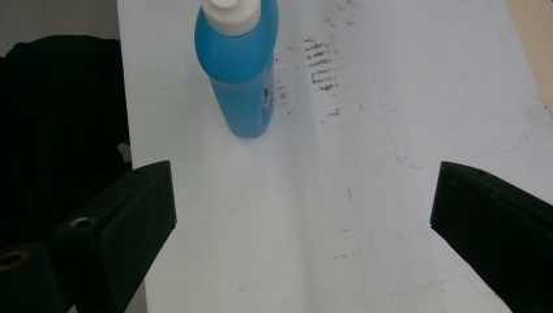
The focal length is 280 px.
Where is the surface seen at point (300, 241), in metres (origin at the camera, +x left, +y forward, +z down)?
(-0.027, 0.313, 0.095)

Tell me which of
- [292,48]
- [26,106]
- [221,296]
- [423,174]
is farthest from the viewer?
[26,106]

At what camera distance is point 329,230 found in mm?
316

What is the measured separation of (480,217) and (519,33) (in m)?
0.43

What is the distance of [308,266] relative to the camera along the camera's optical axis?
309 mm

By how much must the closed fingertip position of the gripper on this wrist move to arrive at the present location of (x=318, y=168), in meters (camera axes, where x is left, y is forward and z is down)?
(-0.041, 0.215, 0.008)

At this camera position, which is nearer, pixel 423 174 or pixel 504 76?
pixel 423 174

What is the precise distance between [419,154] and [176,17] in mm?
342

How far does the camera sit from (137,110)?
333mm

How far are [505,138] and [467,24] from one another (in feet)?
0.51

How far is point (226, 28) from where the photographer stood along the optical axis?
0.507 feet

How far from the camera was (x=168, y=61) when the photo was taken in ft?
1.13

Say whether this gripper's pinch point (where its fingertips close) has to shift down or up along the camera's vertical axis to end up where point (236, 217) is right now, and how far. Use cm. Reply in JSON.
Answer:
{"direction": "down", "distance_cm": 6.1}

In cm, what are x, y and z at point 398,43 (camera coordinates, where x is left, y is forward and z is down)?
(-15.5, 35.8, -14.3)

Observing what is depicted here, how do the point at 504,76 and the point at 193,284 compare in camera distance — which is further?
the point at 504,76

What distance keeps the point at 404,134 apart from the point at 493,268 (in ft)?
0.95

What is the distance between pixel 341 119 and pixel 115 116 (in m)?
0.37

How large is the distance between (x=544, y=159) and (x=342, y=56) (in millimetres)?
272

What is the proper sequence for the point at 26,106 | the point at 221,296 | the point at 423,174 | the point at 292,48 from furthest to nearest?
the point at 26,106, the point at 292,48, the point at 423,174, the point at 221,296

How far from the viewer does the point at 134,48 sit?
346mm

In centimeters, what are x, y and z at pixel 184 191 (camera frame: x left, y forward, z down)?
(10.3, 31.9, 3.9)

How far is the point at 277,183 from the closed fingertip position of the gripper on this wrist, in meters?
0.21

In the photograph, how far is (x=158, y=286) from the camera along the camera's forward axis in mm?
301

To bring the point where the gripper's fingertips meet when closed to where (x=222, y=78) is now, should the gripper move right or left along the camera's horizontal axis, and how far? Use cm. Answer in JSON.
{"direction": "left", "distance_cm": 4.3}

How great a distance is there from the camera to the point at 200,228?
1.025ft

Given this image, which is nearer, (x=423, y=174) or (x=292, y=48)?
(x=423, y=174)

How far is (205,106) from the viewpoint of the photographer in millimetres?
336
